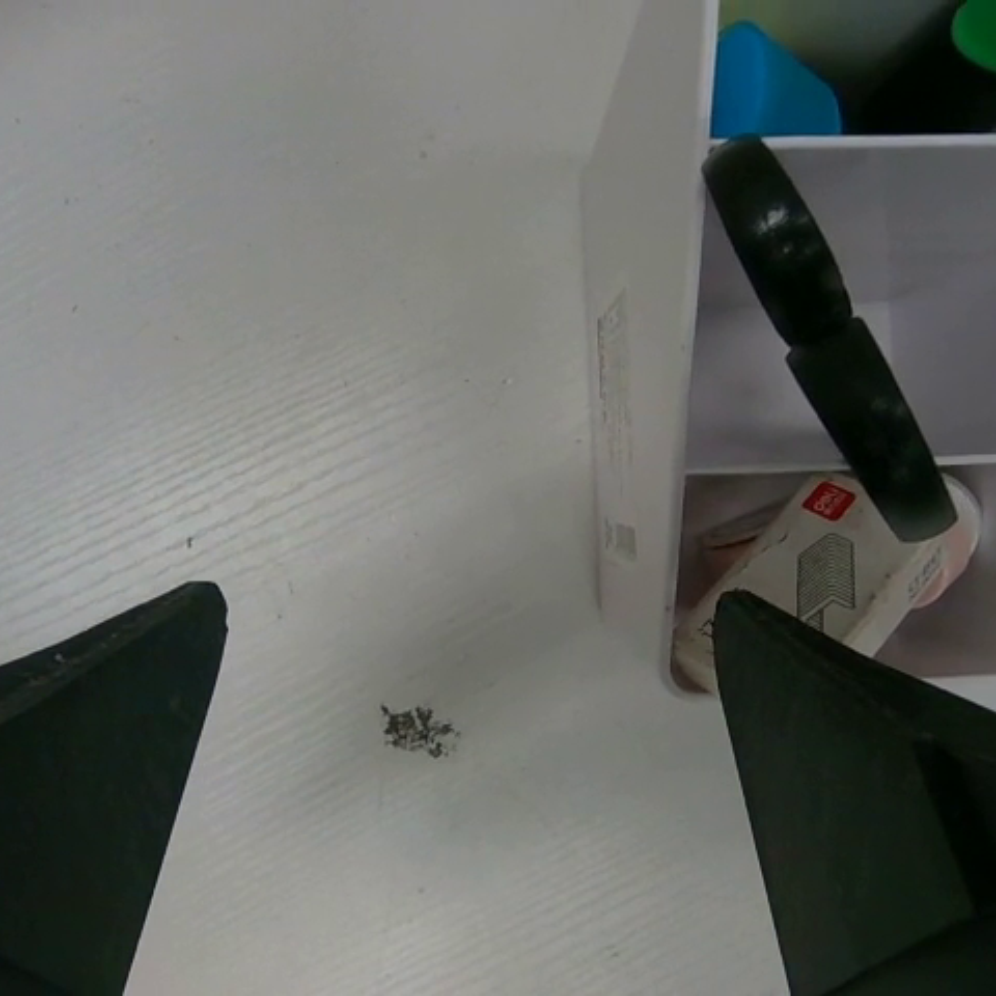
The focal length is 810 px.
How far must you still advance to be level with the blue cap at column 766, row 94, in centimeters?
6.3
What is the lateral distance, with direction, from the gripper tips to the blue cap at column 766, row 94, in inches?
right by 2.1
